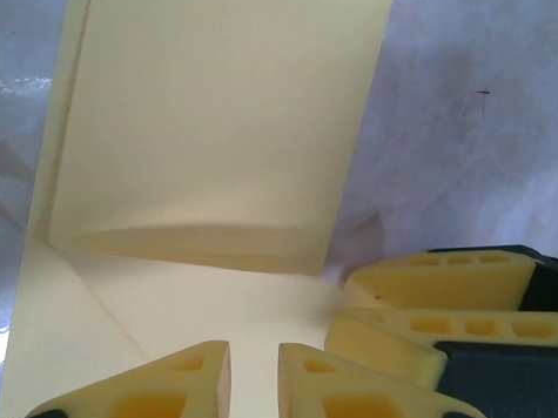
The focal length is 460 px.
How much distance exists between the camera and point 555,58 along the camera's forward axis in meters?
0.233

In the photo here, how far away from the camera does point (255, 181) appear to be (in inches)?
5.45

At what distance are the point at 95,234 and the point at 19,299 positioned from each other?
2.3 cm

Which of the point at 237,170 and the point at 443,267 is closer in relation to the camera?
the point at 237,170

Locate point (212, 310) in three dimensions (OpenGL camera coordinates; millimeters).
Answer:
(-21, -31, -141)

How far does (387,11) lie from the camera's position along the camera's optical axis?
0.503 feet

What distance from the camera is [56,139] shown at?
101mm

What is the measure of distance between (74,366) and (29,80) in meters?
0.073

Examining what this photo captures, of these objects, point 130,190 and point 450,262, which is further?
point 450,262

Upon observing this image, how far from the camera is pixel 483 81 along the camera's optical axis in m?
0.200

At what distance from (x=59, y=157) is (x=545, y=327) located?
4.78 inches

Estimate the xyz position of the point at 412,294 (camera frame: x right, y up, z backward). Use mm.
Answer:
(46, -29, -162)

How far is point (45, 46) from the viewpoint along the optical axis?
94 mm

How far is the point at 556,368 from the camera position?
9.9 centimetres

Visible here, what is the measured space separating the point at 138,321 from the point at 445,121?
0.462ft

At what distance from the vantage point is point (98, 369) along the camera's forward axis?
123mm

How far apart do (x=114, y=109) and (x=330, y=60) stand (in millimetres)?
70

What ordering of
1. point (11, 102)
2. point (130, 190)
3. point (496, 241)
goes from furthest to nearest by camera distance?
point (496, 241)
point (130, 190)
point (11, 102)

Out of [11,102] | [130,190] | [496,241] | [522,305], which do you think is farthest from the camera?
[496,241]

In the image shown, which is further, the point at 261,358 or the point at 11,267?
the point at 261,358

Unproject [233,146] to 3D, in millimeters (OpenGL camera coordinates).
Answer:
(-13, 18, -130)

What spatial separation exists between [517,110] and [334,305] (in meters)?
0.133

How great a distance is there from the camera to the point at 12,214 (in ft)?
0.325
